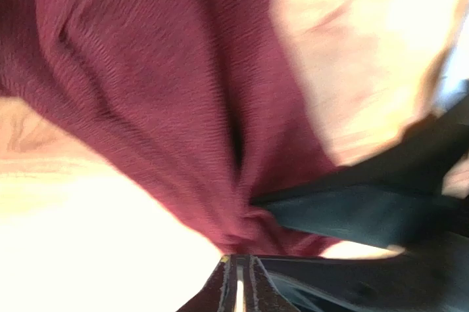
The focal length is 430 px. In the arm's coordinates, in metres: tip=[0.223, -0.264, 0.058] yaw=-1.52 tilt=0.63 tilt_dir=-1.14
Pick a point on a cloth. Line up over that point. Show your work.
Cloth: pixel (138, 54)
Spot straight below the gripper: (176, 198)
Error right in the picture ≈ -0.005 m
Error up in the picture ≈ 0.060 m
Picture right, in the arm's axes = (cos(yaw), sin(yaw)) = (cos(-1.52), sin(-1.52)) = (0.051, -0.999)
Picture up, in the arm's axes = (-sin(yaw), cos(yaw)) = (0.999, 0.051)
Move = error right × picture right + error up × picture up = -0.005 × (0.051, -0.999) + 0.060 × (0.999, 0.051) = (0.060, 0.008) m
Target = tip + move = (0.223, -0.264) + (0.060, 0.008) = (0.283, -0.256) m
Distance to move = √(0.060² + 0.008²) = 0.061 m
Lined up already (within 0.02 m)? 0.061 ≥ 0.02, so no
